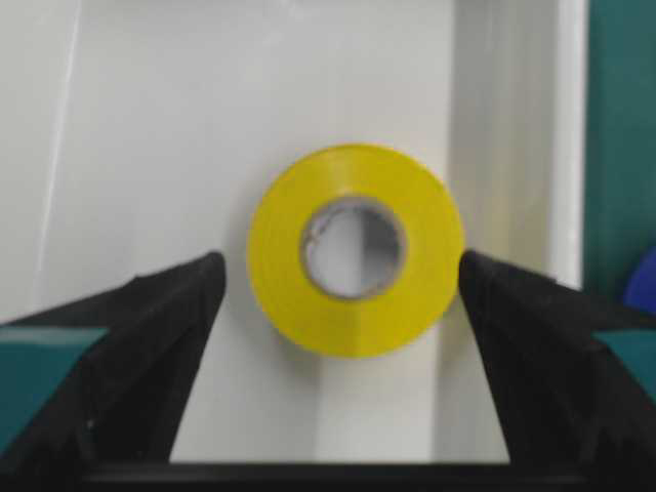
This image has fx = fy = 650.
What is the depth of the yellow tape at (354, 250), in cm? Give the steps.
Actual span ≈ 7.1 cm
Edges: (356, 145), (356, 356)
Span in pixels = 356 - 145 = 211 px
Distance = focal length · actual span / span in pixels = 650 · 7.1 / 211 = 21.9 cm
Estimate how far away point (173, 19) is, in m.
0.27
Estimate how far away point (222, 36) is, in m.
0.27
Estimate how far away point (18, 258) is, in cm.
25.4
